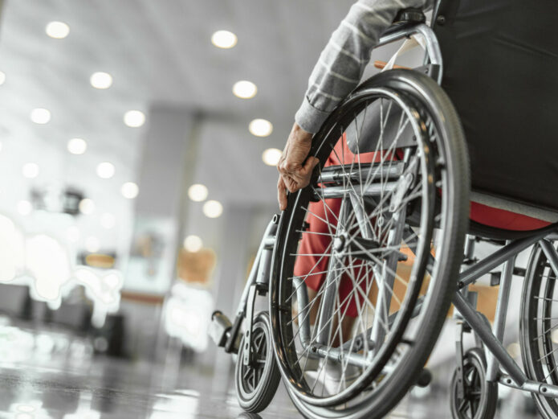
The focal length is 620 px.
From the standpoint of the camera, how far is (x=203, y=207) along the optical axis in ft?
39.6

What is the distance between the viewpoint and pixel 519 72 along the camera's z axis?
3.22 feet

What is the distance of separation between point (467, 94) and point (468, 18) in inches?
4.7

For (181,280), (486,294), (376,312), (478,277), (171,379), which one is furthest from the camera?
(181,280)

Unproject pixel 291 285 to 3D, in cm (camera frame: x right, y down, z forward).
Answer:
(2, 15, 123)

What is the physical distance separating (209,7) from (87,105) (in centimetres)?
342

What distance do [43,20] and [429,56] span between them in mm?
5405

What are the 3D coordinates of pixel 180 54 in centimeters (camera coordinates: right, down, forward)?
(-90, -142, 573)

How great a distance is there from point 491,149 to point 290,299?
478 millimetres

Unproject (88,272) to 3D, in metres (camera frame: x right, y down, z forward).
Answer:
(-6.24, 2.06, 20.62)

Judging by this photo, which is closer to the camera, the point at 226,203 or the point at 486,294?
the point at 486,294

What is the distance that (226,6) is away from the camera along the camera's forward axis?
471 cm

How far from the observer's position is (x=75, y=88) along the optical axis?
7.16 meters

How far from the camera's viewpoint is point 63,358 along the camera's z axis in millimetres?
4068

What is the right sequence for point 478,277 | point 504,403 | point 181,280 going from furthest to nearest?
point 181,280, point 504,403, point 478,277

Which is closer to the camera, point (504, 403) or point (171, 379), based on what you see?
point (171, 379)

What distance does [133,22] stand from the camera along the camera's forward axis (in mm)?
5255

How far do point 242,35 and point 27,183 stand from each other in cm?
973

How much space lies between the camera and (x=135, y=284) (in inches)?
269

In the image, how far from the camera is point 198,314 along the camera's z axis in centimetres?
2087

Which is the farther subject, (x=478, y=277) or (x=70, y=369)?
(x=70, y=369)

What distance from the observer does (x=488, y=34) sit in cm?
96

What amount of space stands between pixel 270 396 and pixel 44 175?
11747mm
